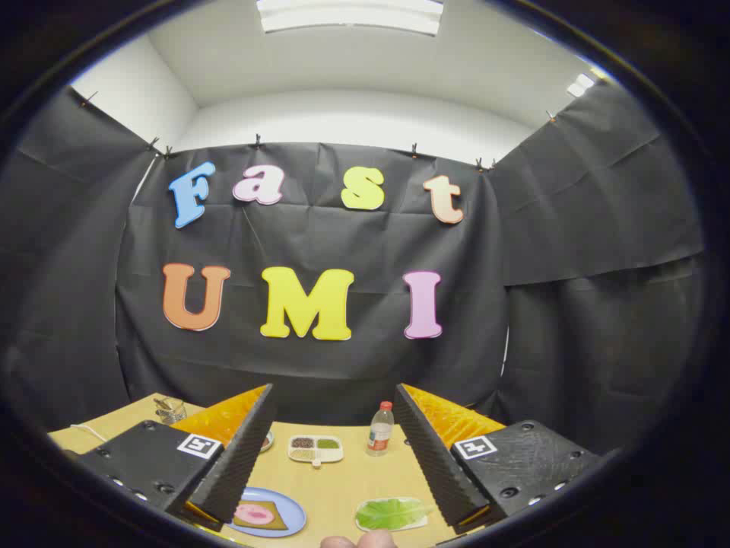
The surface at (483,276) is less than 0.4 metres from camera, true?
No.
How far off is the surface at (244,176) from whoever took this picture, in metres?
About 0.941 metres.
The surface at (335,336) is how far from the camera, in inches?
About 35.7 inches.
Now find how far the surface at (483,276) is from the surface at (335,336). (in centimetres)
About 68.3 centimetres.
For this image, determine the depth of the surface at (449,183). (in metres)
About 1.062 metres.
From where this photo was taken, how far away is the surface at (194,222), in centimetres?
About 86.8 centimetres.
